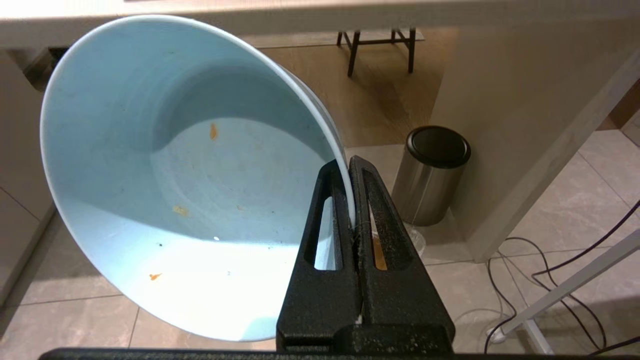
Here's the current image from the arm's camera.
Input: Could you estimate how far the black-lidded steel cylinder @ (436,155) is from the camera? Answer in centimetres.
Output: 101.5
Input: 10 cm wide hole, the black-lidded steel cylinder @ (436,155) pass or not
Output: No
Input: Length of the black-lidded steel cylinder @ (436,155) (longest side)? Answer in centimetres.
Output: 36.0
